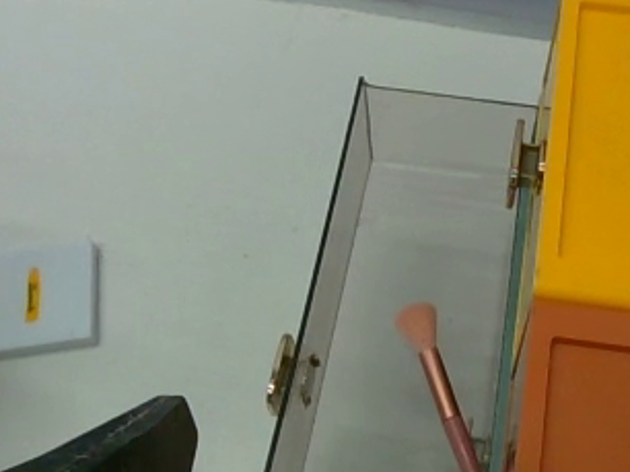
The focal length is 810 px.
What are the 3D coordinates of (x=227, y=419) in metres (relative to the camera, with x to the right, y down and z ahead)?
(-0.053, 0.114, 0.509)

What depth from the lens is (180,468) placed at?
0.14m

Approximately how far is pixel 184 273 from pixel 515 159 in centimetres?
29.3

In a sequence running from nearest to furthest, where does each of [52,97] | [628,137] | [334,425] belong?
1. [628,137]
2. [334,425]
3. [52,97]

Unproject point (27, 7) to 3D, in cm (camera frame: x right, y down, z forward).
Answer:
(-23.2, -18.5, 71.6)

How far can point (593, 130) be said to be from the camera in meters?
0.32

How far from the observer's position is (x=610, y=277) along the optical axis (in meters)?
0.28

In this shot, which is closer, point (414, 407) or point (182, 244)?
point (414, 407)

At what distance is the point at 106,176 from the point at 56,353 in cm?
14.0

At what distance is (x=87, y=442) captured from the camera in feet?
0.39

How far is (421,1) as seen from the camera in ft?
2.28

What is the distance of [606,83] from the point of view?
0.33m

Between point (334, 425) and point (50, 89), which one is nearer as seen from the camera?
point (334, 425)

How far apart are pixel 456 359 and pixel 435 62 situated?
25.8 centimetres

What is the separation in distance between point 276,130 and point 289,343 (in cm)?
26.4

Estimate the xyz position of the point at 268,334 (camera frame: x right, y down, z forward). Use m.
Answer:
(-0.029, 0.065, 0.537)

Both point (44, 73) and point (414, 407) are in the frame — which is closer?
point (414, 407)

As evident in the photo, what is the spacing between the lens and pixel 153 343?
54.2 centimetres

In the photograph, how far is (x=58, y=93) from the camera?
66.2cm

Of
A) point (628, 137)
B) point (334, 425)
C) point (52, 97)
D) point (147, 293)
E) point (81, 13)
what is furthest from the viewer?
point (81, 13)

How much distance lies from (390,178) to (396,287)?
3.57 inches

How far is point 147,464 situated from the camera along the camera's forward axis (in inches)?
5.07

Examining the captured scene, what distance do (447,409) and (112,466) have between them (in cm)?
31.7
